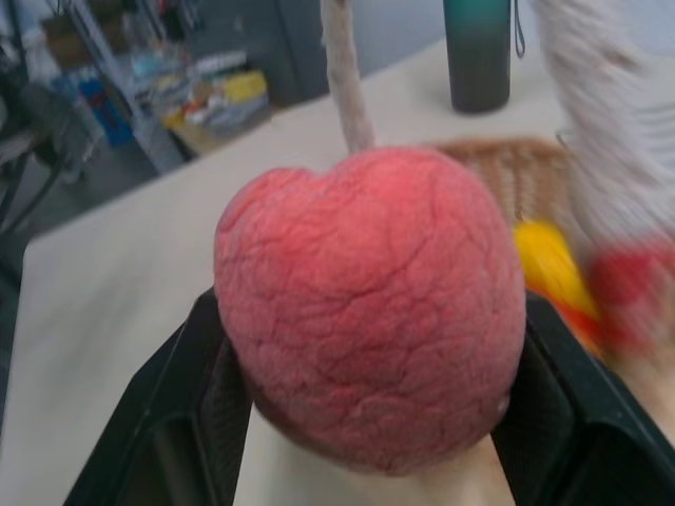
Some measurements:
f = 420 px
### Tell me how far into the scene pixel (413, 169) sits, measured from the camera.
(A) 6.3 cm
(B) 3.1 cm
A

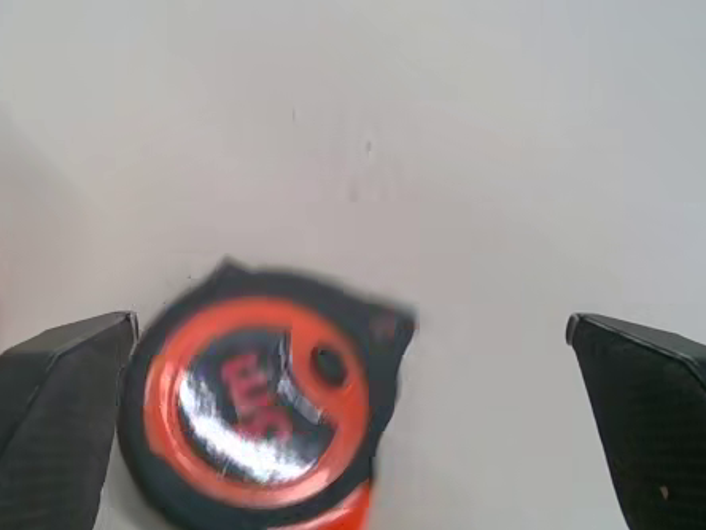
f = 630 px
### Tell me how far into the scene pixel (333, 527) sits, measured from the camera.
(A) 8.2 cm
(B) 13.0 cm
B

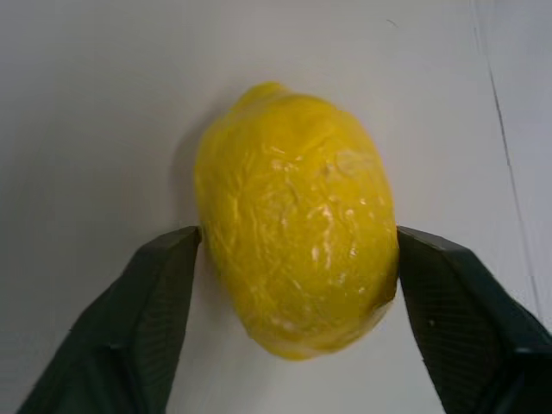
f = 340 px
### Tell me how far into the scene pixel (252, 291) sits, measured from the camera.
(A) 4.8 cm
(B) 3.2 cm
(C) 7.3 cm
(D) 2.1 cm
C

